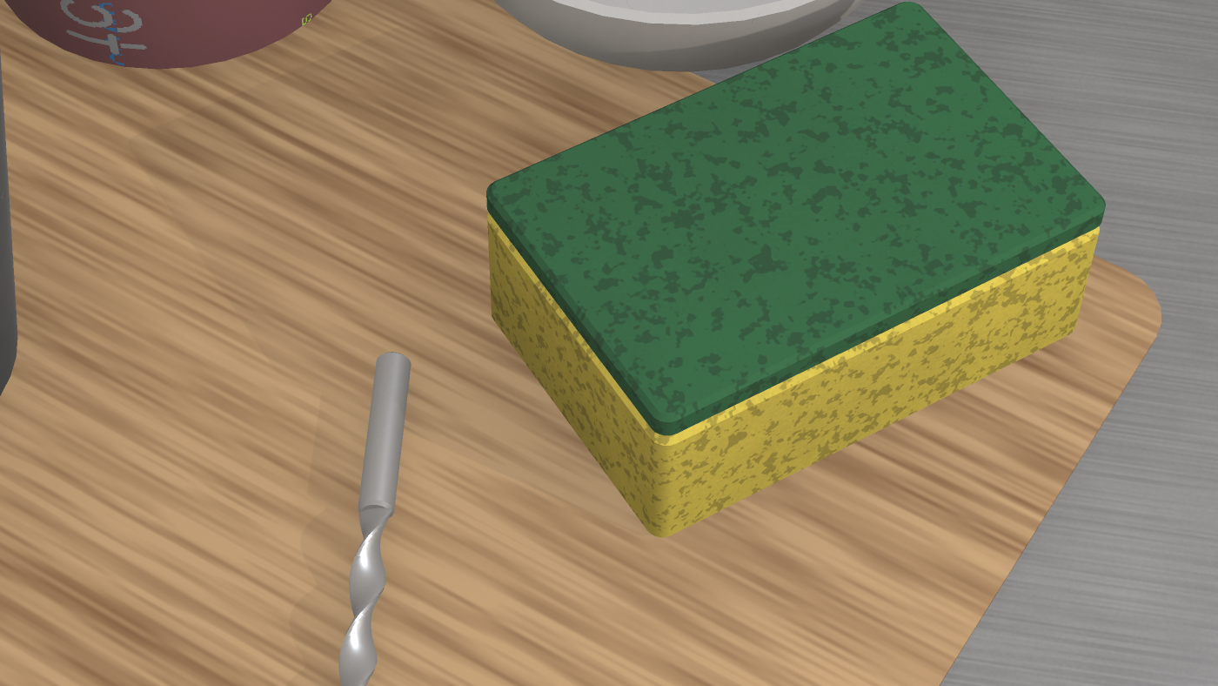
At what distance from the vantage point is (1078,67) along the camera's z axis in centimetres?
55.1

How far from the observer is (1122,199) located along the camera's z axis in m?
0.528

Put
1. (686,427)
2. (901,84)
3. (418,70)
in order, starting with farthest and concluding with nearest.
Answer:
(418,70)
(901,84)
(686,427)

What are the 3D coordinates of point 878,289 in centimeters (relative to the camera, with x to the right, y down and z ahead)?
(4.9, -1.0, 46.2)

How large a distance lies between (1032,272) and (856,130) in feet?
0.141

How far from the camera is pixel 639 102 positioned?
543 millimetres

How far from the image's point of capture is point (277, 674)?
457mm

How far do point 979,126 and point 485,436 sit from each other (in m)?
0.111

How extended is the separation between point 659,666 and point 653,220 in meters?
0.081

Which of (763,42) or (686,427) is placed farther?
(763,42)

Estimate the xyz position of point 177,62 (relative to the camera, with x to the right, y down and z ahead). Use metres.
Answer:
(-0.091, -0.059, 0.538)

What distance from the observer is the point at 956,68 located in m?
0.496

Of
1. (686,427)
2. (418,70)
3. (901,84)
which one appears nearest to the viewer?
(686,427)

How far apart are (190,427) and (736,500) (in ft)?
0.346

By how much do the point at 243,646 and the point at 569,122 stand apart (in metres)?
0.141

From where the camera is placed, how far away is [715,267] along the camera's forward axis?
0.464 metres

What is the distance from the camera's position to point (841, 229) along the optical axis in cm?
47.0

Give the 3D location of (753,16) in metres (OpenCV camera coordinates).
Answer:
(0.029, -0.065, 0.506)

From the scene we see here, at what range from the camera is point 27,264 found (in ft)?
1.686

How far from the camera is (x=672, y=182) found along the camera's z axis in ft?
1.564

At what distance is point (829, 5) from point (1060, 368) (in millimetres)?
86

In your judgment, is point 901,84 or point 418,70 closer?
point 901,84

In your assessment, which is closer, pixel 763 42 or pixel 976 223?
pixel 976 223
